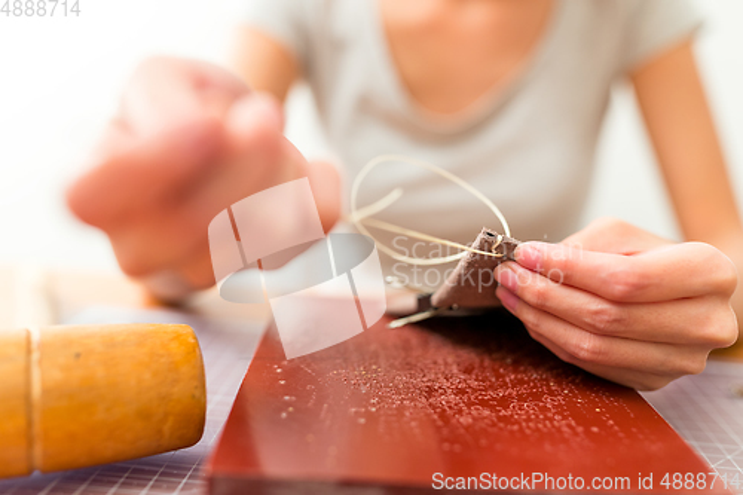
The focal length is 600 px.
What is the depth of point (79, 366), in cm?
18.2
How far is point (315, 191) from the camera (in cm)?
26.3
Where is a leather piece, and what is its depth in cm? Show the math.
Pixel: (476, 275)
Edges: (449, 306), (507, 237)
Size in pixels = √((507 - 449)² + (306 - 237)²) = 90 px
Physical size ≈ 3.6 cm
Distance = focal length · physical size / size in pixels = 600 · 3.6 / 90 = 24.0 cm
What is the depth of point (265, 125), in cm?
22.9
